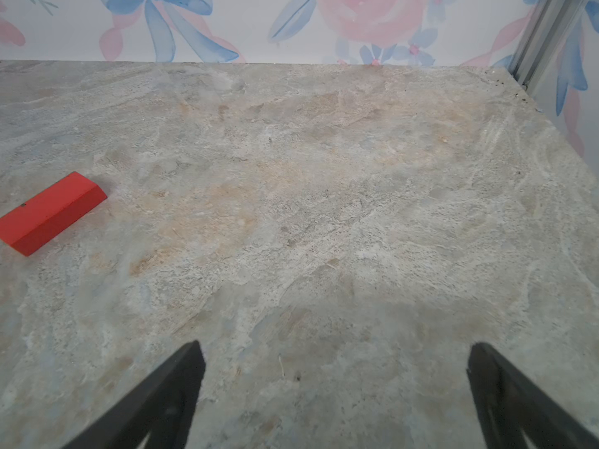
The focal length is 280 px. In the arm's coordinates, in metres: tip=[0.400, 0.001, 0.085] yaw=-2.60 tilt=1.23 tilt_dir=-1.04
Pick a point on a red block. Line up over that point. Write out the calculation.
Red block: pixel (32, 224)
Going straight down, the gripper lands at: (337, 405)
Error right in the image ~ -0.216 m
Error up in the image ~ 0.090 m
Image right, in the arm's axes = (cos(yaw), sin(yaw)) = (cos(-2.60), sin(-2.60)) = (-0.857, -0.516)
Image up, in the arm's axes = (-sin(yaw), cos(yaw)) = (0.516, -0.857)
Move = error right * image right + error up * image up = -0.216 * (-0.857, -0.516) + 0.090 * (0.516, -0.857) = (0.232, 0.034) m
Goal = tip + move = (0.400, 0.001) + (0.232, 0.034) = (0.632, 0.035) m
Distance to move = sqrt(0.232**2 + 0.034**2) = 0.234 m
Lined up already (within 0.02 m)? 0.234 >= 0.02, so no
